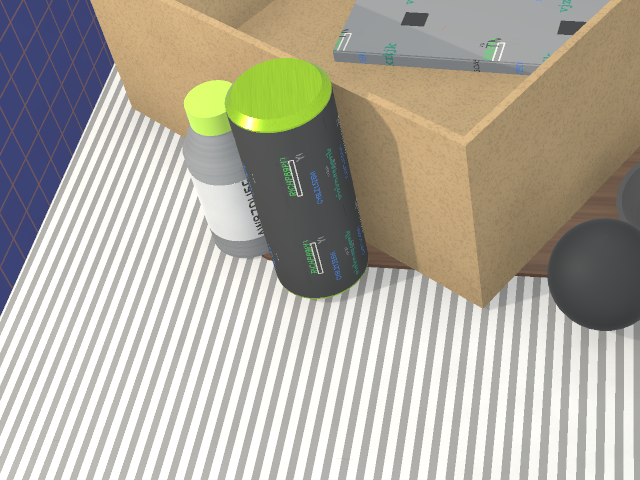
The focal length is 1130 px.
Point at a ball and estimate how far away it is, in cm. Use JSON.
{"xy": [597, 274], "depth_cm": 54.4}
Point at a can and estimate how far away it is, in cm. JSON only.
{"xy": [299, 175], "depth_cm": 55.4}
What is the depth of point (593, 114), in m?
0.601
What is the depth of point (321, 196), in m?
0.569
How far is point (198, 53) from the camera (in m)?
0.648
